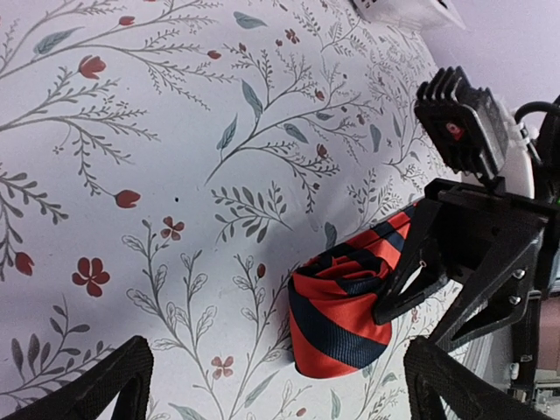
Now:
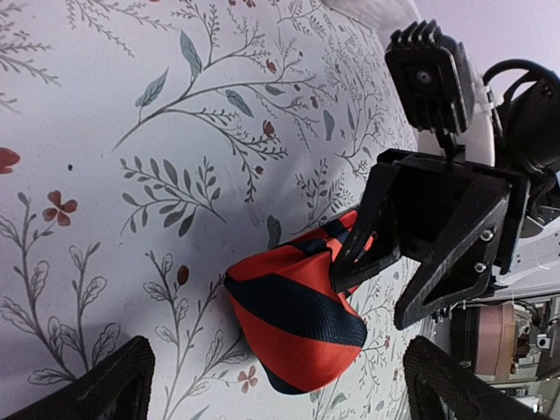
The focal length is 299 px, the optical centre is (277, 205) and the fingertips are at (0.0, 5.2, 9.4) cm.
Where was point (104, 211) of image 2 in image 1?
[203, 228]
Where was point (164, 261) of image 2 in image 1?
[247, 261]
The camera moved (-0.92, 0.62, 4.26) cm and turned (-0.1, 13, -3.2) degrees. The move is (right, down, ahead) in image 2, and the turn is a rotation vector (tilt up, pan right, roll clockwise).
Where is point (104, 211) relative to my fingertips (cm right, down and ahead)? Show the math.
Match in image 1: (203, 228)
Lens distortion: too large to triangulate
Depth ≈ 9.4 cm
Right of the camera ≈ -6.2 cm
Down from the camera ≈ 0.2 cm
From the fingertips = (right, down, depth) - fingertips = (-6.2, 0.2, 9.4) - (0.0, 5.2, 9.4) = (-6.2, -5.0, 0.0) cm
Between the fingers? no
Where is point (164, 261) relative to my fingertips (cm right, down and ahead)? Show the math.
Match in image 1: (247, 261)
Lens distortion: small
With the camera's turn undone = (247, 261) rotated by (0.1, -13, 3.2) degrees = (172, 260)
Disparity in x = 172 - 164 = 8 px, too small to triangulate
Depth ≈ 11.1 cm
Right of the camera ≈ -4.5 cm
Down from the camera ≈ 2.2 cm
From the fingertips = (right, down, depth) - fingertips = (-4.5, 2.2, 11.1) - (0.0, 5.2, 9.4) = (-4.5, -3.0, 1.7) cm
Between the fingers? no
